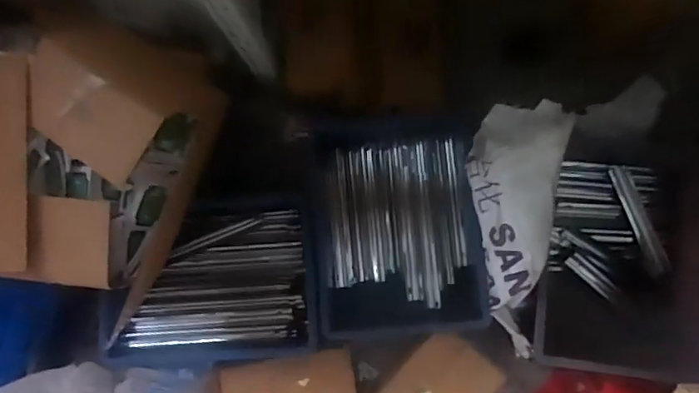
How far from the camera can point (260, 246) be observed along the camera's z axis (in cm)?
103.3

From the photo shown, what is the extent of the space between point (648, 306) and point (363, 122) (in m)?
0.680

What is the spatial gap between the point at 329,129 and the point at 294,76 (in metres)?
0.126

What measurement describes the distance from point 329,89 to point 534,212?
0.465m

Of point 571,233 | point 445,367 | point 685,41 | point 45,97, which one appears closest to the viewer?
point 45,97

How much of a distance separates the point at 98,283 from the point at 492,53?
0.862 metres

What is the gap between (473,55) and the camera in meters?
1.075

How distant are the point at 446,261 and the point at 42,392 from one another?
0.757 meters

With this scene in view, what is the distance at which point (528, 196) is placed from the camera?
2.712 feet

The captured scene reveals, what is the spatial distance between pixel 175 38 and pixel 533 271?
795 millimetres

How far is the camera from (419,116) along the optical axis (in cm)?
106.9

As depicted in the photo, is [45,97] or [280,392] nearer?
[45,97]

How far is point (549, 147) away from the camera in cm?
81.6

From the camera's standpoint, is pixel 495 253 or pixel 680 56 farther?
pixel 680 56

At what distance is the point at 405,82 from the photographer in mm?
1066

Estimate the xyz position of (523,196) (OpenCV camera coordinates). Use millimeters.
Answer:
(281, -1, 828)

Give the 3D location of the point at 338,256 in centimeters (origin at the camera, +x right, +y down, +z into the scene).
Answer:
(-2.3, 12.1, 103.6)

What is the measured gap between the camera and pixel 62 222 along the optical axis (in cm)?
80.0

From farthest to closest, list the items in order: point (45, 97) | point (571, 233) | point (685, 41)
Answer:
point (685, 41) > point (571, 233) > point (45, 97)

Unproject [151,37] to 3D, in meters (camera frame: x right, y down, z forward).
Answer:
(-0.394, -0.316, 1.018)

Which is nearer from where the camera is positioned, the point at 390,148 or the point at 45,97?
the point at 45,97

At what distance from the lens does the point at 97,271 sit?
78.5 centimetres

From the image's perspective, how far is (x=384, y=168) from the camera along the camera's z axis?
1058 mm
